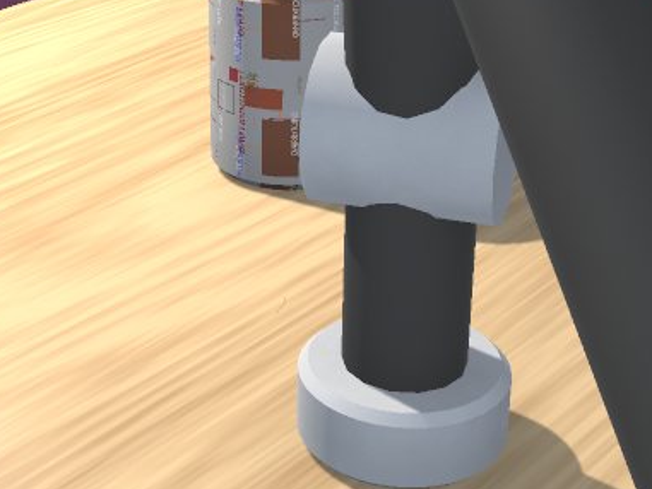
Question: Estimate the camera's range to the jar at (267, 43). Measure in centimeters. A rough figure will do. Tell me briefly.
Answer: Maybe 76 centimeters.

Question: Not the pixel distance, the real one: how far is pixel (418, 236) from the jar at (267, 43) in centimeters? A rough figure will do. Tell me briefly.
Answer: Roughly 25 centimeters.

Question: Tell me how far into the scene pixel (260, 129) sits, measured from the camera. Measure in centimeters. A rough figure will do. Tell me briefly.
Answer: Estimated at 79 centimeters.

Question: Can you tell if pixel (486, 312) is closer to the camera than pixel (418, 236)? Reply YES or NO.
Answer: NO

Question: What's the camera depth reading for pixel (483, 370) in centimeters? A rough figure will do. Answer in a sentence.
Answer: It's about 59 centimeters away.

